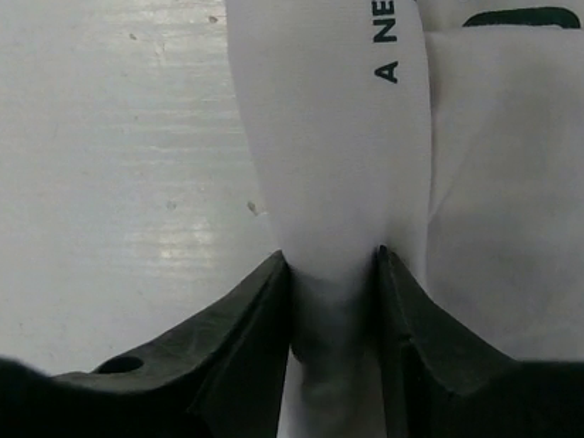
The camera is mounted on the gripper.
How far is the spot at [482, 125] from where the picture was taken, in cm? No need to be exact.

About 14 cm from the camera.

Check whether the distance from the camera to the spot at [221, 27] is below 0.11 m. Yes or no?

no

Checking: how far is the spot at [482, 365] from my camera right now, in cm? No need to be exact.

Looks like 7 cm.

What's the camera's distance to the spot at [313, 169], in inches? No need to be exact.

I'd say 5 in.

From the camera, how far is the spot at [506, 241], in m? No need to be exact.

Somewhere near 0.14 m.

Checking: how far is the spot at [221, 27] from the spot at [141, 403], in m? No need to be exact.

0.12 m or so.

